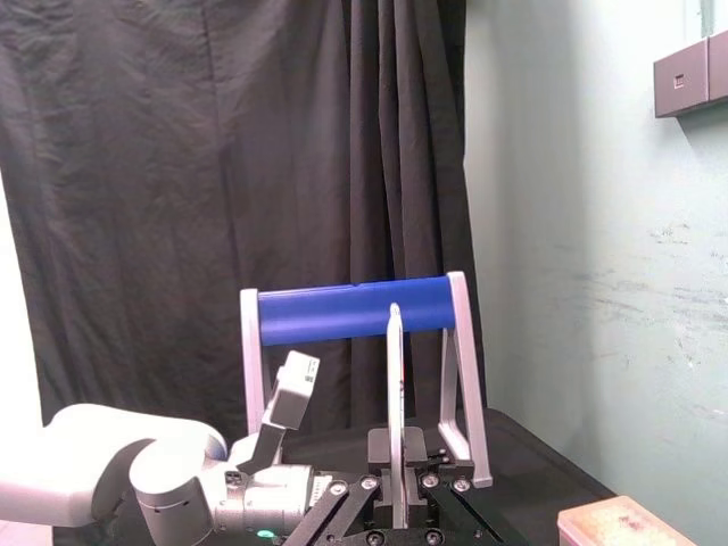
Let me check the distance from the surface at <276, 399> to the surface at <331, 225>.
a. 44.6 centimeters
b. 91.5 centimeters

b

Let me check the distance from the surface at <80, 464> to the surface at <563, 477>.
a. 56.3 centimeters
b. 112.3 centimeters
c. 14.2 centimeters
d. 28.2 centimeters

a

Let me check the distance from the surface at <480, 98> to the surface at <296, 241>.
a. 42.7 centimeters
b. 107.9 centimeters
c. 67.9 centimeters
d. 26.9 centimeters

c

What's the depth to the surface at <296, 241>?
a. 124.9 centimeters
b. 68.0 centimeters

a

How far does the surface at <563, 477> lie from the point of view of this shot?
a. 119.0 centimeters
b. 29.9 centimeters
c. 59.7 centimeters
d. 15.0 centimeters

c

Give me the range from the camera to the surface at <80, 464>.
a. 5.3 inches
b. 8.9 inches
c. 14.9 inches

c

